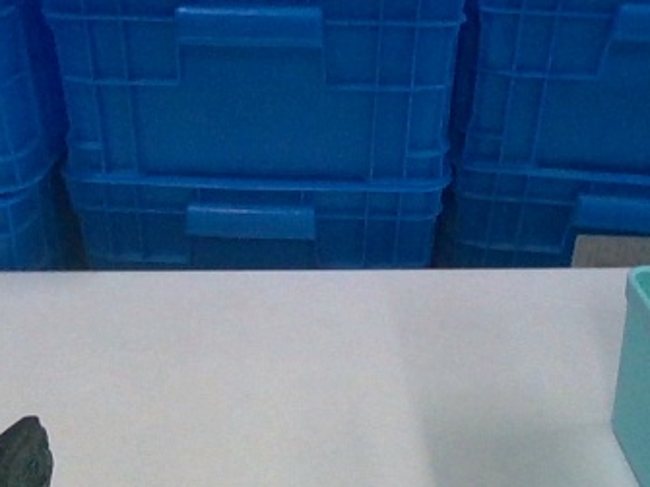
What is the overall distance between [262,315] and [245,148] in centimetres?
14.0

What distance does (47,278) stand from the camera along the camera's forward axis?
23.10 inches

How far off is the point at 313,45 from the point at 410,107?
0.298ft

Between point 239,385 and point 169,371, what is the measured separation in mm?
47

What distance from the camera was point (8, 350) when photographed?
51.5cm

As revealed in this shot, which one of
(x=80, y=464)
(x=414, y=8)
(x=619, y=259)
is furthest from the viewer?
(x=619, y=259)

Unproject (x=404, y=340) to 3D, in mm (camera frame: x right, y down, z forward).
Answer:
(53, 66, 529)

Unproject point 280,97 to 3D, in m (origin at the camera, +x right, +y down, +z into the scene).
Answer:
(-0.034, -0.109, 0.589)

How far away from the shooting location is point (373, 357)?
0.515 m

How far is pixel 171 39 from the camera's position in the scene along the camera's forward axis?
565 millimetres

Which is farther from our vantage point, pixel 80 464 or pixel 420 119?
pixel 420 119

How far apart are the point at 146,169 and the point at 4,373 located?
0.658 ft

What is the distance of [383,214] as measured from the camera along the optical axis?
2.094ft

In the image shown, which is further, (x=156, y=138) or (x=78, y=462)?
(x=156, y=138)

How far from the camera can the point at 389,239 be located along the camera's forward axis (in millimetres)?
651

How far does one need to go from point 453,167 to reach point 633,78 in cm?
15.7

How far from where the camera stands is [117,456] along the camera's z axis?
0.435m

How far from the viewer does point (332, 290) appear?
0.579 metres

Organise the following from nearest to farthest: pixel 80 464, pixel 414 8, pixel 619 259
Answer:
pixel 80 464, pixel 414 8, pixel 619 259

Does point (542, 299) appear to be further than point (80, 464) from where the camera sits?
Yes

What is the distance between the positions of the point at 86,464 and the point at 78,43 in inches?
12.12

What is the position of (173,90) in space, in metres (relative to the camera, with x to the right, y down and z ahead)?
(-0.113, -0.115, 0.588)

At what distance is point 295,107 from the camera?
0.593 metres
